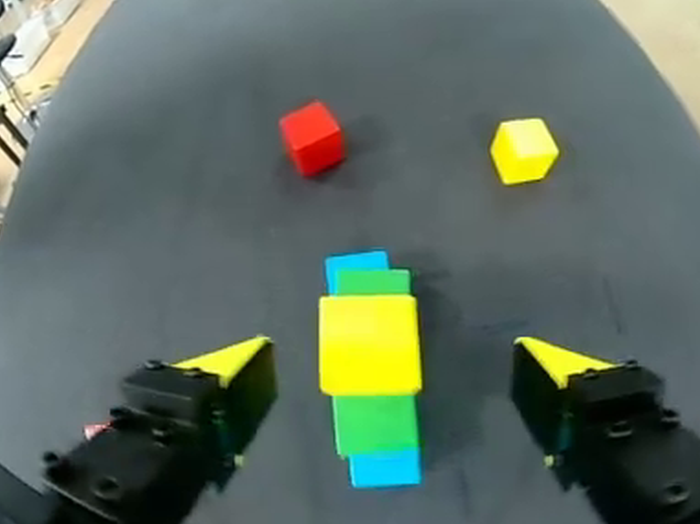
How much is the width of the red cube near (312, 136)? 1.4 inches
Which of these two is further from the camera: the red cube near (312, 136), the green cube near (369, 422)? The red cube
